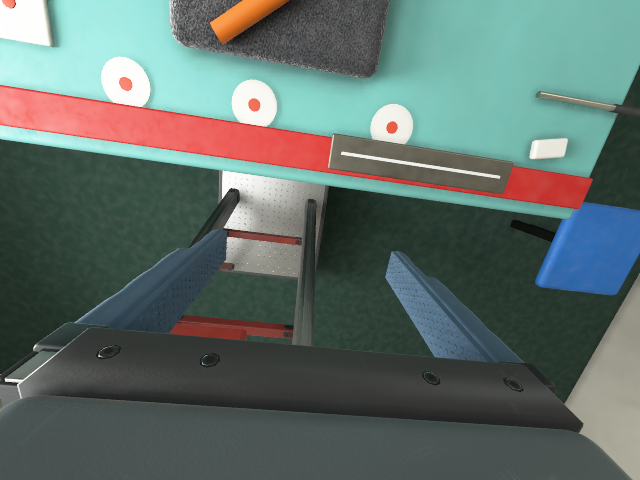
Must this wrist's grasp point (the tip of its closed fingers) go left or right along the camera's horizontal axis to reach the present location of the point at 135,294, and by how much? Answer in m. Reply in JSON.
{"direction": "left", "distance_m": 0.066}

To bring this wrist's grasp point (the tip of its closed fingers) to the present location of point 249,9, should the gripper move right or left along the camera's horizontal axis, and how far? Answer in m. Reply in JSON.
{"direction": "left", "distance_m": 0.128}

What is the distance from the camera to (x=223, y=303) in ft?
5.568

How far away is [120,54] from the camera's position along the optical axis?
1.974 ft

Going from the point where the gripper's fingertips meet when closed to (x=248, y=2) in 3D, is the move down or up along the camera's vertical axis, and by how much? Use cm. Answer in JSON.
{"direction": "up", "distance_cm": 46.8}

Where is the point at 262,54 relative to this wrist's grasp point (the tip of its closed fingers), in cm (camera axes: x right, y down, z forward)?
(-11.8, -41.8, 36.5)

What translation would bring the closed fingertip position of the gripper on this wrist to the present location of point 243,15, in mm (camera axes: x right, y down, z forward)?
(-141, -449, 302)

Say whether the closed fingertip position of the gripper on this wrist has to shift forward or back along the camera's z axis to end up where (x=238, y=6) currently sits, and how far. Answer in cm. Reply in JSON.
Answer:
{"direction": "forward", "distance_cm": 29.7}

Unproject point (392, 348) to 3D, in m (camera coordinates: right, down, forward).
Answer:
(0.518, 0.776, 1.871)

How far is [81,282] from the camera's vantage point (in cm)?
160.8

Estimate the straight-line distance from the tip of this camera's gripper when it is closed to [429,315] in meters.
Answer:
0.099

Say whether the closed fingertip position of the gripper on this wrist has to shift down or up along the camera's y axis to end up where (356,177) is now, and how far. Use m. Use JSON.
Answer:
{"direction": "up", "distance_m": 0.182}

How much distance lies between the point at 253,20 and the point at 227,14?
0.049 meters

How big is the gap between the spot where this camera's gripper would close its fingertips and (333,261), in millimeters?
1437

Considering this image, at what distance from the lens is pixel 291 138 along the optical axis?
66.3 cm

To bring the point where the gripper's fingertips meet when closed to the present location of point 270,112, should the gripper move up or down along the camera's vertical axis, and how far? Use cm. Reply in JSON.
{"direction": "up", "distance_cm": 32.8}

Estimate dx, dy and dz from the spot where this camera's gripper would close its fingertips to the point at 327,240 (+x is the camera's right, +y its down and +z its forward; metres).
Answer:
(0.054, -0.009, 1.383)

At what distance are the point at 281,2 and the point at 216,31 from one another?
0.140 metres

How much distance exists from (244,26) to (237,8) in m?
0.028

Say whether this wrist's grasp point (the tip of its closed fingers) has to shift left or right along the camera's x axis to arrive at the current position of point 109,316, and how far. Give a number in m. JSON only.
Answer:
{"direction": "left", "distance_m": 0.064}
